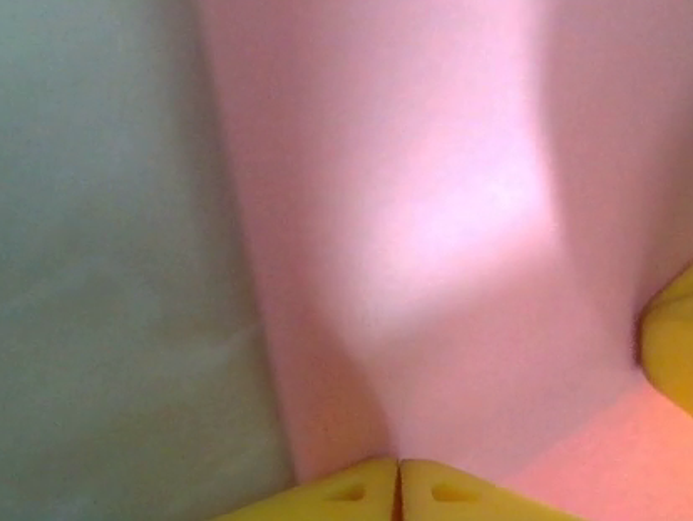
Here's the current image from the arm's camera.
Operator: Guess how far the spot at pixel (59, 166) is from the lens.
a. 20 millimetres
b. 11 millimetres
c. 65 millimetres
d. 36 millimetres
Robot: c
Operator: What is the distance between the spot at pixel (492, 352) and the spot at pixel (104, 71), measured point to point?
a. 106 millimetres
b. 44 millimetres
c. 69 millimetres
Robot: c
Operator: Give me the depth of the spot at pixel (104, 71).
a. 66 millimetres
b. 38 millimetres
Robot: a
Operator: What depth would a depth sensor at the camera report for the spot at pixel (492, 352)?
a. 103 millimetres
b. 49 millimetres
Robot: a
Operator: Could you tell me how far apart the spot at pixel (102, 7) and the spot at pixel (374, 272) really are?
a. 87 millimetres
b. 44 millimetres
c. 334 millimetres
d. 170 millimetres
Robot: b
